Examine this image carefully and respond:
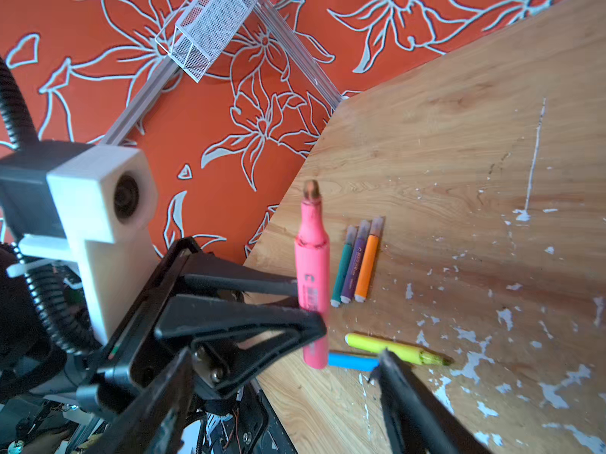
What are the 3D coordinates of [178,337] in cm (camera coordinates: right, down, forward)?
(-6.1, 5.0, 12.2)

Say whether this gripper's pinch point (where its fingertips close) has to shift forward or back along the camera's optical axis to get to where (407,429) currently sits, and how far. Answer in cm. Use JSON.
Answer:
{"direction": "back", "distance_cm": 2.2}

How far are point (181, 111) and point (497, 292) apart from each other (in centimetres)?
70.9

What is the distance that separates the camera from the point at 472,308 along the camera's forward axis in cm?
27.7

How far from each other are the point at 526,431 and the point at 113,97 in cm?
81.5

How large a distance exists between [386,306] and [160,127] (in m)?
0.629

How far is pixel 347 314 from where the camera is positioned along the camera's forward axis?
1.242 feet

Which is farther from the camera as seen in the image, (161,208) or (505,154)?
(161,208)

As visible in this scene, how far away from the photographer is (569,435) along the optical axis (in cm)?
19.6

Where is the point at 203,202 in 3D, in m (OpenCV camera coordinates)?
(-0.275, -0.063, 0.684)

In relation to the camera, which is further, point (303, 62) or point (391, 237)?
point (303, 62)

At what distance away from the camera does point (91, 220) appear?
0.090 m

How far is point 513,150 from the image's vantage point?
335 millimetres

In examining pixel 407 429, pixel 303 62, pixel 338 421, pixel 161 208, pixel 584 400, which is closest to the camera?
pixel 407 429

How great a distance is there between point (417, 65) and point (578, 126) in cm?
43.1

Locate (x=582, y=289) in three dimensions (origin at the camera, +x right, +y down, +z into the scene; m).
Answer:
(0.230, 0.048, 0.229)

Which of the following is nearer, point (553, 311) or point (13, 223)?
point (13, 223)

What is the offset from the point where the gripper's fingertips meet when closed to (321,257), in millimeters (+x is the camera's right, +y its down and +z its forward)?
(15, -36, 13)

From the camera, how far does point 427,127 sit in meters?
0.470

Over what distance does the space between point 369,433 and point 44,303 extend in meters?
0.306

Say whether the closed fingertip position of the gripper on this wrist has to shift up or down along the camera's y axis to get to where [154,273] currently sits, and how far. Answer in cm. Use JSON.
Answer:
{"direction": "up", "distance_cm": 2.1}

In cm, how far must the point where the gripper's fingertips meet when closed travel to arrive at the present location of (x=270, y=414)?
35.9

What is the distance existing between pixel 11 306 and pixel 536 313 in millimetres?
379

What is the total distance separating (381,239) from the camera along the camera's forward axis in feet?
1.345

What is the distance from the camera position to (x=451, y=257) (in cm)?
31.8

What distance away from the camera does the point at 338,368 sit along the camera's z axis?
34.5 cm

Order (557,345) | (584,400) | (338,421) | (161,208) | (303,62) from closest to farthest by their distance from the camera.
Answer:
1. (584,400)
2. (557,345)
3. (338,421)
4. (161,208)
5. (303,62)
